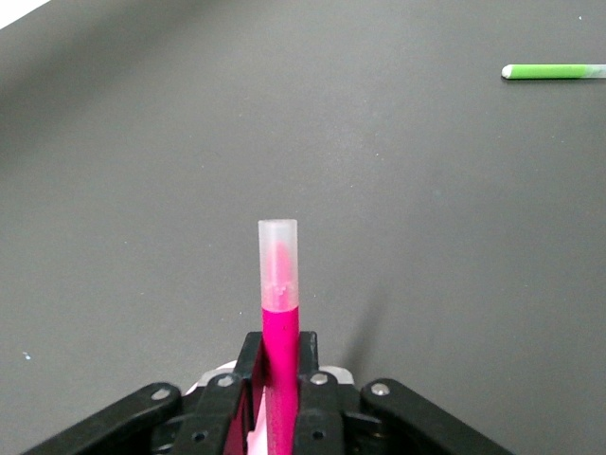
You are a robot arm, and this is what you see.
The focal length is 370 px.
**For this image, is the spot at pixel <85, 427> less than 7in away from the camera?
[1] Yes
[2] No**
1

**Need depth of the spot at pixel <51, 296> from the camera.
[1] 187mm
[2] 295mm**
2

